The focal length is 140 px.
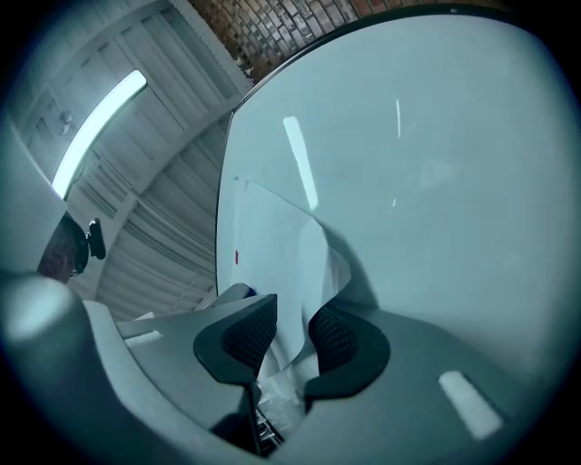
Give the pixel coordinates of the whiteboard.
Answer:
(435, 182)

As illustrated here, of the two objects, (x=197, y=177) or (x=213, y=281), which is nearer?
(x=197, y=177)

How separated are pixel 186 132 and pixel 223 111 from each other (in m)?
0.397

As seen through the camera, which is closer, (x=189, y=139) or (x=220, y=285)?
(x=220, y=285)

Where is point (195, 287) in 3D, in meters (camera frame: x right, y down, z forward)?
(-1.345, 0.779, 1.600)

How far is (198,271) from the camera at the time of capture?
1542 millimetres

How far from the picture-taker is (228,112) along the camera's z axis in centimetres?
100.1

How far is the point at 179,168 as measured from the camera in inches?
41.23

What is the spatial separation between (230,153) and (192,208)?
1.356 metres

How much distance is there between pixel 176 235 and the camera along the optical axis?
1235 millimetres

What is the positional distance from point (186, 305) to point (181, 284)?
0.465 m

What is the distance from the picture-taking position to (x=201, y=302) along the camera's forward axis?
1.749 meters

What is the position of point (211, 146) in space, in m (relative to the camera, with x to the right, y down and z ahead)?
(-0.824, -0.861, 1.142)

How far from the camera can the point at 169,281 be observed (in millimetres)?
1326

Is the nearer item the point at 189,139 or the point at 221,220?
the point at 221,220

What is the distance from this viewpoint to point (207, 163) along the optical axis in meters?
1.197

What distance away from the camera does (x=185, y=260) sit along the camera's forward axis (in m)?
1.385

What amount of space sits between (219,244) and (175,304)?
207.2 centimetres
